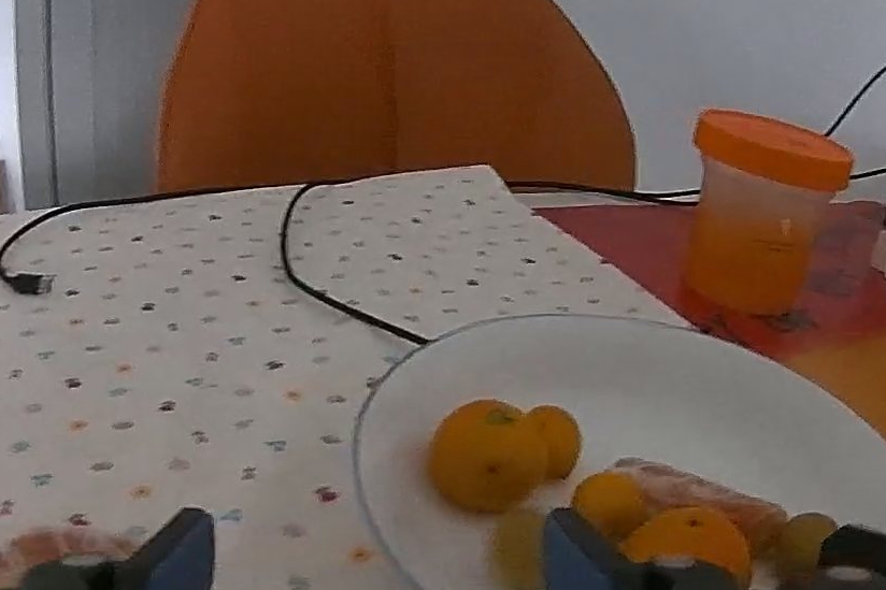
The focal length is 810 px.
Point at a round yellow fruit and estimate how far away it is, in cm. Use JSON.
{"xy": [483, 458], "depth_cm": 25.4}
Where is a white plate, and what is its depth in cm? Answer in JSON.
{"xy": [649, 389], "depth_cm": 31.9}
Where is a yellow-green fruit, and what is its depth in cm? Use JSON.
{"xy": [518, 569], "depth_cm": 23.0}
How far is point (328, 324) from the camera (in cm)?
38.3
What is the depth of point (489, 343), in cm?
31.3
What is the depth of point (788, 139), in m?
0.428
